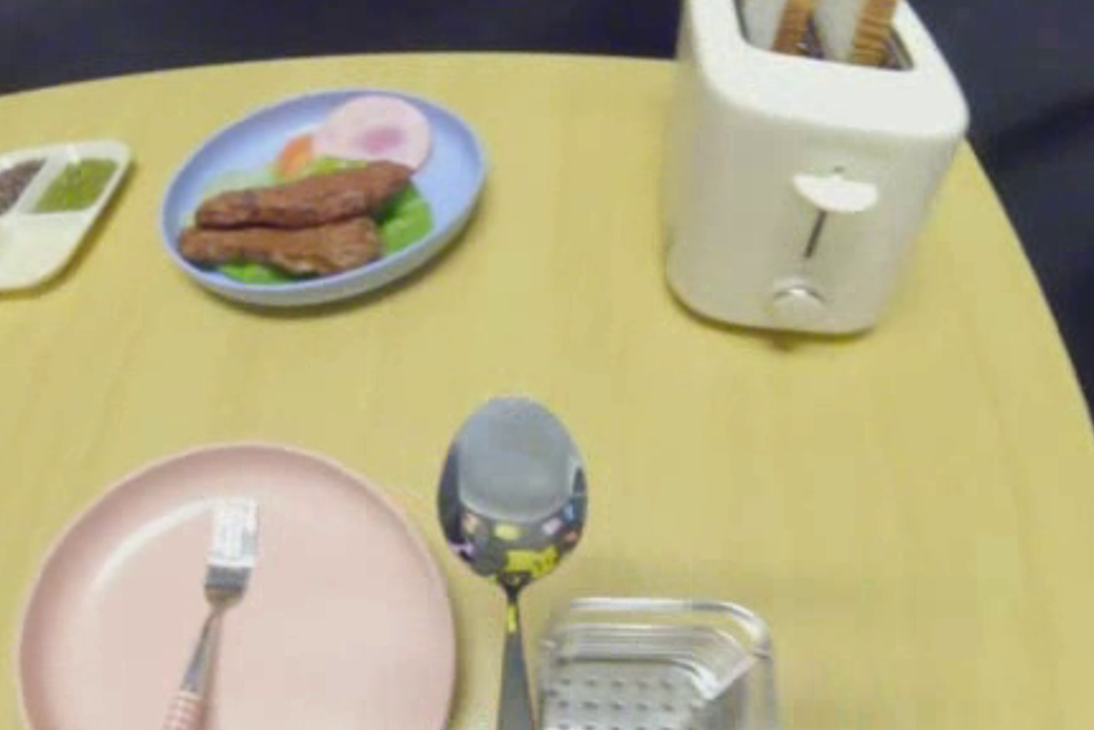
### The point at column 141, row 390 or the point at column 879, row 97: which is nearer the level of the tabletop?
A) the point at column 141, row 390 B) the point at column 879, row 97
A) the point at column 141, row 390

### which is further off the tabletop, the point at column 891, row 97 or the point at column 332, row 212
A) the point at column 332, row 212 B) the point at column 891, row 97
B) the point at column 891, row 97

